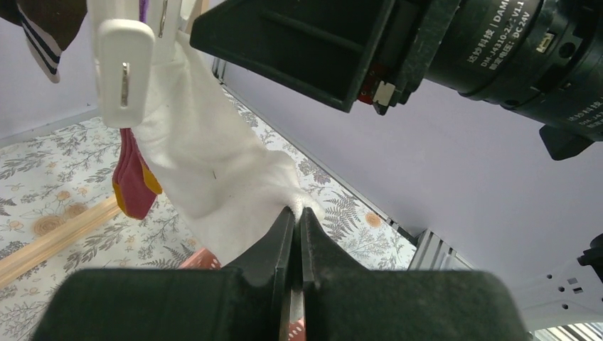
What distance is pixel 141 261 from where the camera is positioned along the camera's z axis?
1.602ft

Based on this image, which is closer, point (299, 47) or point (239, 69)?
point (299, 47)

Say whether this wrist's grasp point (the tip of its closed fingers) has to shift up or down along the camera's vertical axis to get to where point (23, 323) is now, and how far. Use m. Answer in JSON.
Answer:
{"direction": "down", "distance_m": 0.174}

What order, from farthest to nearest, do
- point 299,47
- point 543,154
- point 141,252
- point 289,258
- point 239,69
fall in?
point 239,69, point 543,154, point 141,252, point 299,47, point 289,258

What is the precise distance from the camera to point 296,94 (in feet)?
2.65

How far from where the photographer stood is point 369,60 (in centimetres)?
11.6

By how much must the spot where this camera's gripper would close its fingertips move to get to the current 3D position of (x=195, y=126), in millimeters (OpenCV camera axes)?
(-64, -48, 40)

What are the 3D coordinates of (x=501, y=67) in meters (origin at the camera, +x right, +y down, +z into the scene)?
(0.086, -0.046, 0.130)

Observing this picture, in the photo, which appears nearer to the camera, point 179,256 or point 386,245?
point 179,256

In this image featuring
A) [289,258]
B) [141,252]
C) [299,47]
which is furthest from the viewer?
[141,252]

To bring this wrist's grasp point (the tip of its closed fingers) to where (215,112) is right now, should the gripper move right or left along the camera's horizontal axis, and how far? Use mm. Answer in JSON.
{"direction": "left", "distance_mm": 52}

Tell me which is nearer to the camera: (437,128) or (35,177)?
(35,177)

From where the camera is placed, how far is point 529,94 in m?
0.14

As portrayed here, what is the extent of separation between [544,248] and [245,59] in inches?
30.50

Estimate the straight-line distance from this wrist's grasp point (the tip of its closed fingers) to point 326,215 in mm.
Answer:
548

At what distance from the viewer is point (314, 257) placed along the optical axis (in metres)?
0.09

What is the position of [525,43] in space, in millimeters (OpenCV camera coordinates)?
(91, -53, 123)

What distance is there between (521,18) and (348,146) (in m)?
0.68

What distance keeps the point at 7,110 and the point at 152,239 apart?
33.8 cm

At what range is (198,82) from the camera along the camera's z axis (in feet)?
0.59

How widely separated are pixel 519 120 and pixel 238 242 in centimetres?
59.8

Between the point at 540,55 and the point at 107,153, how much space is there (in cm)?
66.6

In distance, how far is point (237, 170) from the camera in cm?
19.5

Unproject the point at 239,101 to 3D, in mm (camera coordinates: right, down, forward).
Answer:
(-175, -201, 846)

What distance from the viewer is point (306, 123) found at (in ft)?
2.73

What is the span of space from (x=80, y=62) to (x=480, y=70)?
26.87 inches

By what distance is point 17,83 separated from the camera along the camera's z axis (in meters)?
0.51
